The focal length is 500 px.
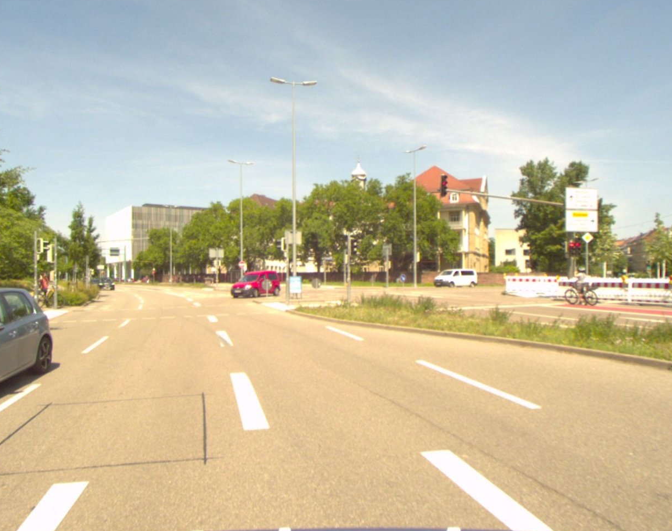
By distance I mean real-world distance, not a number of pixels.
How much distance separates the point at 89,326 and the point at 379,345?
35.1ft

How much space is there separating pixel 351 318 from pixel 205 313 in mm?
8357

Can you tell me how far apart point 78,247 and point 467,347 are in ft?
81.8

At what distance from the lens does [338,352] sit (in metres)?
10.4

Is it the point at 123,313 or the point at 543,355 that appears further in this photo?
the point at 123,313

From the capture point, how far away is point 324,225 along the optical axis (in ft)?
251

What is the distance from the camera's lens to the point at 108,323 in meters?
17.2

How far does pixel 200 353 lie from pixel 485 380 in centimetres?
579

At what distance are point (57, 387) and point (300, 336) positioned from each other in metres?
6.39

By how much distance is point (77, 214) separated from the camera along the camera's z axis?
2905 cm

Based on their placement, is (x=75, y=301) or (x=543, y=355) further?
(x=75, y=301)

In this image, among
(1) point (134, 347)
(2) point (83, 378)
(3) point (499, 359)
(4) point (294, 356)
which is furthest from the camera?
(1) point (134, 347)

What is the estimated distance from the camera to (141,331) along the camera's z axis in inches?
579

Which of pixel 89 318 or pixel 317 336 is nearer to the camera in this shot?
pixel 317 336

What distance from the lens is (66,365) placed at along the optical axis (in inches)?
358

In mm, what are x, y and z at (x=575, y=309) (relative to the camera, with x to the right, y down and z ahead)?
(9169, 1752, 20642)

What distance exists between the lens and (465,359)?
363 inches

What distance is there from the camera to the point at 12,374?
659 centimetres

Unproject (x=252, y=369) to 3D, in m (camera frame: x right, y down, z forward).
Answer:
(-1.55, 1.86, 8.75)

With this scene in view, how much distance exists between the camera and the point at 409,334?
492 inches

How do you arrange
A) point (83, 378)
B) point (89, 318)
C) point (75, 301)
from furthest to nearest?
point (75, 301), point (89, 318), point (83, 378)

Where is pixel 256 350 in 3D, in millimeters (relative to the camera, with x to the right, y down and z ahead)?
(-1817, 1889, 10838)

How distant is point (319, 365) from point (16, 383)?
5025 millimetres
